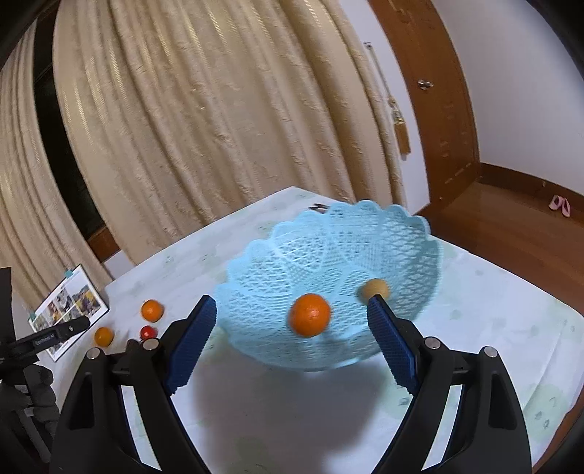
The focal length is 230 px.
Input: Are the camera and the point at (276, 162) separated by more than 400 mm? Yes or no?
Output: Yes.
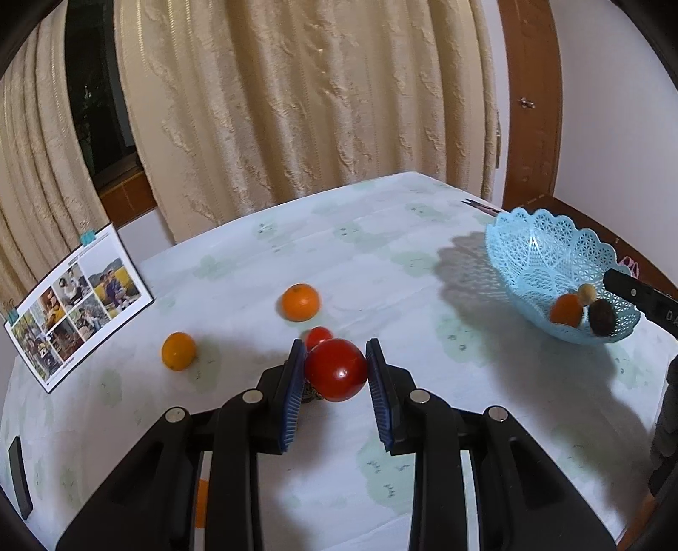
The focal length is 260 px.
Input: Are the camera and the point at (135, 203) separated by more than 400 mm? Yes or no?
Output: Yes.
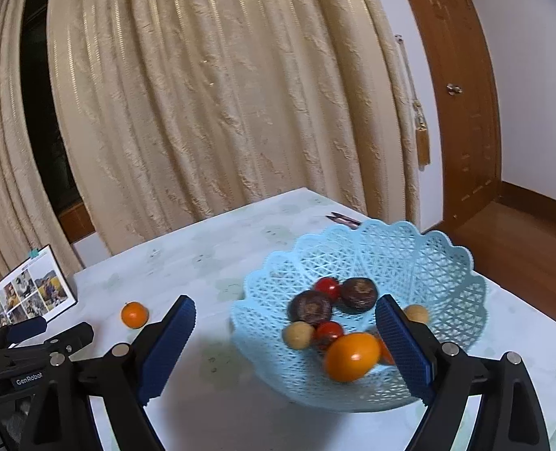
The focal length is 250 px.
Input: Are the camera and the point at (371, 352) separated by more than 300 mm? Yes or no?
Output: No.
